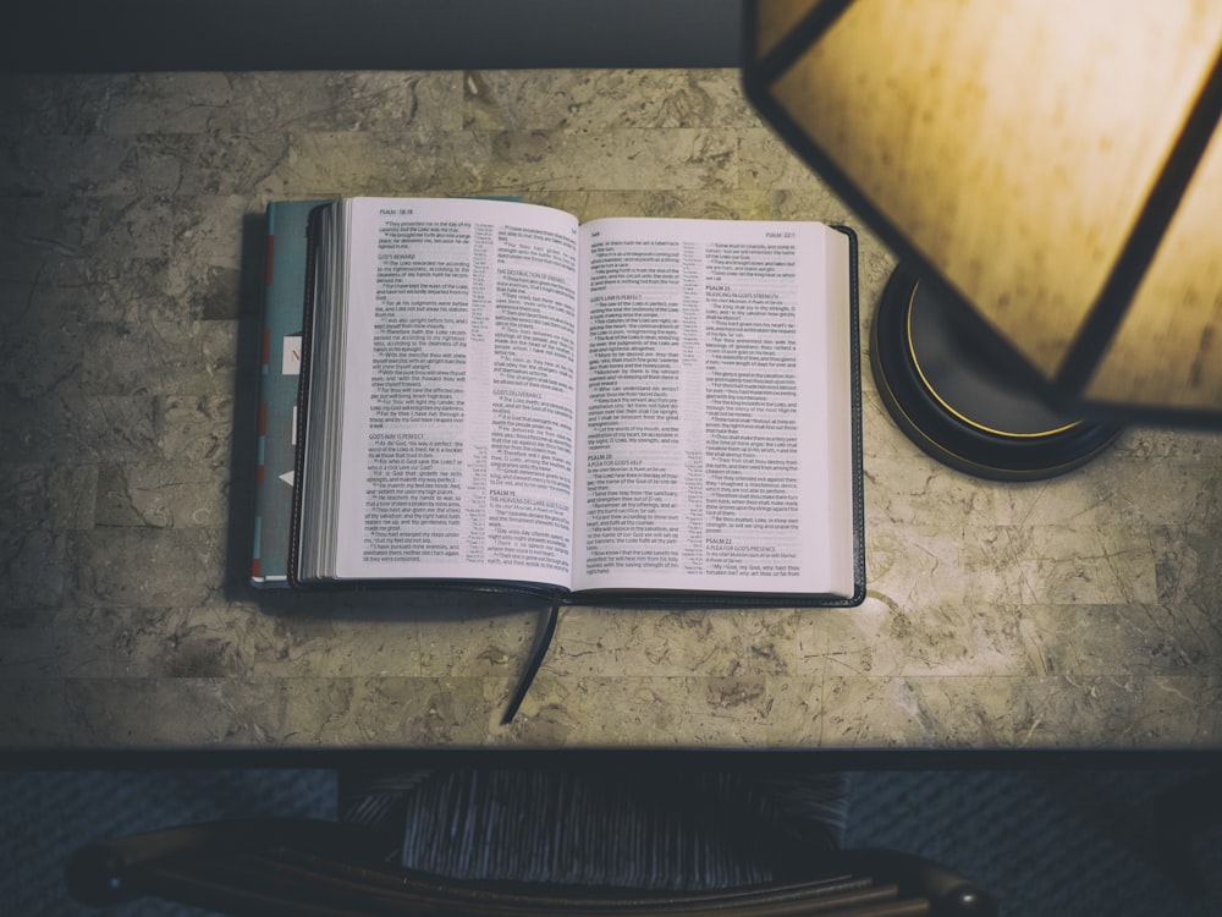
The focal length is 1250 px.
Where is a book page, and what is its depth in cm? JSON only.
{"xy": [457, 393], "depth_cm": 68.0}
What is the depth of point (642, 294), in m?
0.70
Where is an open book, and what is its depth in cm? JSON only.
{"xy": [577, 404], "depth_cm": 69.6}
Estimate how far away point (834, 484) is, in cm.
69.2
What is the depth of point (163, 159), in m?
0.74
